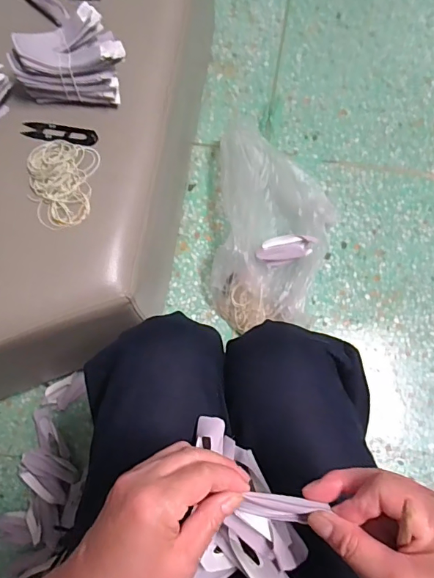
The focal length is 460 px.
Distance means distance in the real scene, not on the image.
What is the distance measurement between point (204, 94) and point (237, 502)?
0.960m

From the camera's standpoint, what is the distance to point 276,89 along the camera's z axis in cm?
107.8

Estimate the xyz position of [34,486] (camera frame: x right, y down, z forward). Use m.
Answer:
(-0.340, 0.367, 0.800)

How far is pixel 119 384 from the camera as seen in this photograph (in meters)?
0.420

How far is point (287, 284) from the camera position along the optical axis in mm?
870

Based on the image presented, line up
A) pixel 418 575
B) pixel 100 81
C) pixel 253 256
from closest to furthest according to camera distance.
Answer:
pixel 418 575
pixel 100 81
pixel 253 256

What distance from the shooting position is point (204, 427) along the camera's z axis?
1.314 feet

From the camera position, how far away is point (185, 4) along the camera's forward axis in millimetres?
720

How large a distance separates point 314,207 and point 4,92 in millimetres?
561

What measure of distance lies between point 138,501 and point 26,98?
0.577 m

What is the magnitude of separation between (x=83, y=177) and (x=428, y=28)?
3.128ft

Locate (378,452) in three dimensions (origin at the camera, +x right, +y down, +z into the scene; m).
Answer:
(0.309, 0.314, 0.865)

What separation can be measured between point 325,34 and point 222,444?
1.051m

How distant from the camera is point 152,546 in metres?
0.240

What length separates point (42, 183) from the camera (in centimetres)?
58.5

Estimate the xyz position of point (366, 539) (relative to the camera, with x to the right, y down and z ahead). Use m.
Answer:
(0.086, 0.145, 0.257)

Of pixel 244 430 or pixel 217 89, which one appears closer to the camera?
pixel 244 430

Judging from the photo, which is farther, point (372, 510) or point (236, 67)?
point (236, 67)

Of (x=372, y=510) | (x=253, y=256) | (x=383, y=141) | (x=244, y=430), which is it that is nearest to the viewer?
(x=372, y=510)

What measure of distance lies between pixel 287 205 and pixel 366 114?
322mm

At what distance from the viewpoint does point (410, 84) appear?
108.4 centimetres

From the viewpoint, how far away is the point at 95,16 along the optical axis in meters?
0.581

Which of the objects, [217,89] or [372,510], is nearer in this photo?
[372,510]
